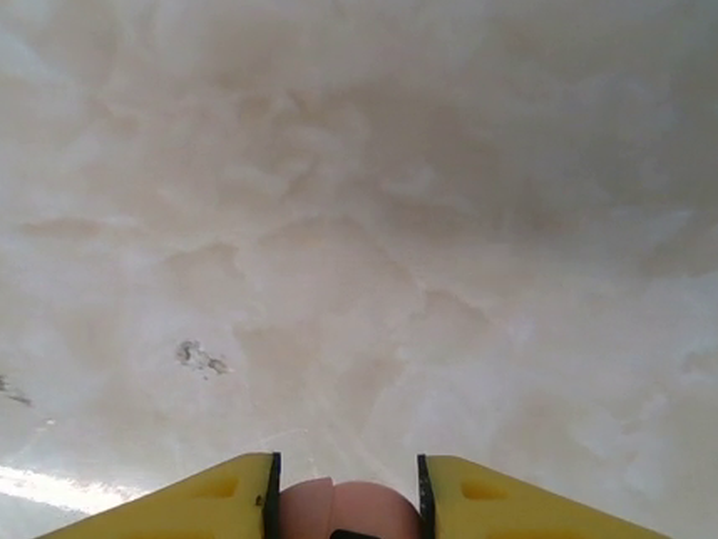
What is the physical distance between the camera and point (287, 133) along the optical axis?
0.563 feet

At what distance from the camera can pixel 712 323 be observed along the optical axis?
178 mm

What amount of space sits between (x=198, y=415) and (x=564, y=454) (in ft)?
0.33

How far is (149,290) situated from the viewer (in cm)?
17.6

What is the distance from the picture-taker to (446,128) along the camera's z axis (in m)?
0.17

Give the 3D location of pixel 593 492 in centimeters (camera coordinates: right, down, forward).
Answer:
(6.4, 6.1, 18.3)

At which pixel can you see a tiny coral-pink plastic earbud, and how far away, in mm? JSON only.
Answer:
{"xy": [323, 524], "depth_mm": 85}

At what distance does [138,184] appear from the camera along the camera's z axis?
17.3 centimetres

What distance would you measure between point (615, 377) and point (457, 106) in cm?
8.4

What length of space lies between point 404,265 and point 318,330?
0.03m

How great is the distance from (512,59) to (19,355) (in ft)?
0.51

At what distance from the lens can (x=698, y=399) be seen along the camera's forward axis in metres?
0.18

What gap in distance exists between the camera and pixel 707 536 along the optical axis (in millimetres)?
184

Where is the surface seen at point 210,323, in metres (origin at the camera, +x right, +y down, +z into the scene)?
(-0.040, 0.014, 0.177)

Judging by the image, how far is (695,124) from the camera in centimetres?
17.2
